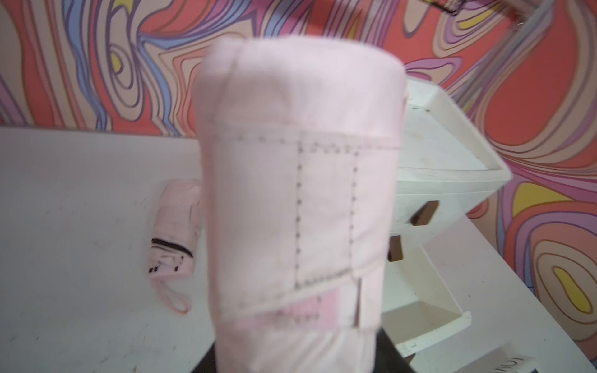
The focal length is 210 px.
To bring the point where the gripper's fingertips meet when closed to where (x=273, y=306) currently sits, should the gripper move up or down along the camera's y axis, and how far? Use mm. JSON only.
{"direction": "up", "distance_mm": 22}

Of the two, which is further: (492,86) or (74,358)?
(492,86)

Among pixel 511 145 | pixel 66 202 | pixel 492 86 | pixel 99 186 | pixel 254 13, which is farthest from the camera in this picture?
pixel 492 86

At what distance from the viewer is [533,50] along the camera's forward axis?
1.802 ft

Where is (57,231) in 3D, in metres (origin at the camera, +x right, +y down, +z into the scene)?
(-0.356, 0.066, 0.305)

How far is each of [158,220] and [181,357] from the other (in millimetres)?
178

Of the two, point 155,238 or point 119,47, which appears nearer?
point 155,238

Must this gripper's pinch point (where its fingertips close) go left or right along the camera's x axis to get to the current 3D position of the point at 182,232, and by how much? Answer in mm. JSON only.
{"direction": "left", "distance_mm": 179}

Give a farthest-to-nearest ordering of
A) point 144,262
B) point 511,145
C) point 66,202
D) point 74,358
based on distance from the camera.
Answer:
1. point 511,145
2. point 66,202
3. point 144,262
4. point 74,358

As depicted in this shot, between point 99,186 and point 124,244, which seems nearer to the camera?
point 124,244

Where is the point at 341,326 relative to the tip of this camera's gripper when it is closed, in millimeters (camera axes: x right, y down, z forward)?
(11, -16, -42)

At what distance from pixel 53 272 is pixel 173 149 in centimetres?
27.2

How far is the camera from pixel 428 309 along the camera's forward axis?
0.391 m

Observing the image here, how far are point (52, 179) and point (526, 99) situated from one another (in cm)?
107.1

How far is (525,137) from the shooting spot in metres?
0.565

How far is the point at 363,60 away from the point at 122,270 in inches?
15.53

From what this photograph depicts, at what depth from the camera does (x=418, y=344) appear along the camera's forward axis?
29.1cm

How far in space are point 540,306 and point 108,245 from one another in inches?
34.91

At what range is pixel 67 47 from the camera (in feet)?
1.200

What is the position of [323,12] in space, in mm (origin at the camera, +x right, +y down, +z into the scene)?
(50, -342, 446)

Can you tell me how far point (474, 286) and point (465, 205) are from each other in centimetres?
30.6

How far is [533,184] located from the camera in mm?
550

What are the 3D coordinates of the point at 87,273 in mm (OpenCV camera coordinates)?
(-291, 115, 285)

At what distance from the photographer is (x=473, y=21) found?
54.2cm

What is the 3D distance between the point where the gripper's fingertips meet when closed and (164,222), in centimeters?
30.7

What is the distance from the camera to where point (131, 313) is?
271 millimetres

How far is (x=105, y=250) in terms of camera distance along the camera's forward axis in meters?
0.307
